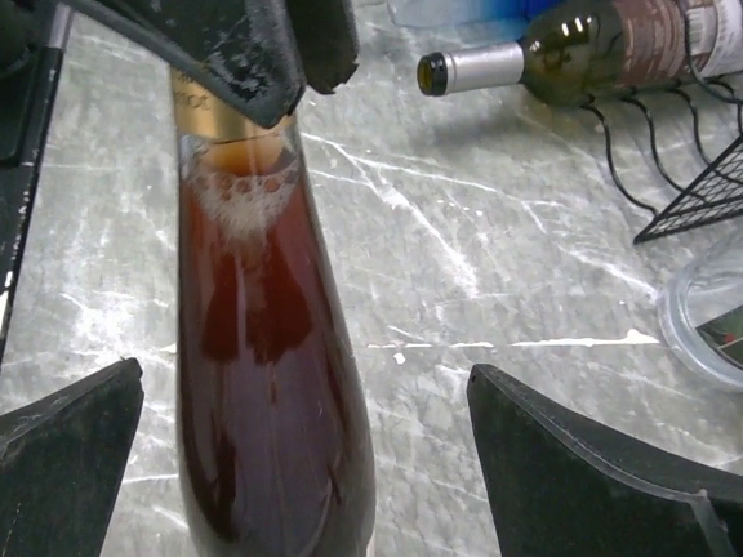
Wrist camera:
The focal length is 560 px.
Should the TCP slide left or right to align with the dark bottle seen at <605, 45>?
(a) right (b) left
a
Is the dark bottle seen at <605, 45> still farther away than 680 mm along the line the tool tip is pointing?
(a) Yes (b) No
b
